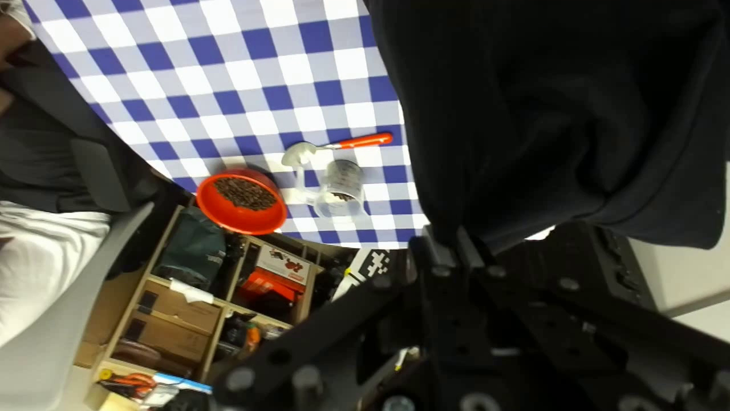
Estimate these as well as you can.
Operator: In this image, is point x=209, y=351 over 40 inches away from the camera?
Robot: Yes.
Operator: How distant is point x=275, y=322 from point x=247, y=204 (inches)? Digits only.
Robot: 42.1
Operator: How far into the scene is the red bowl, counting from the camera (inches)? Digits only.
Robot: 32.1
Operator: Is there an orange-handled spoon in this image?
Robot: Yes.
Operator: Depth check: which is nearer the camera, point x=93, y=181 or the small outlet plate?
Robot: Small outlet plate not visible.
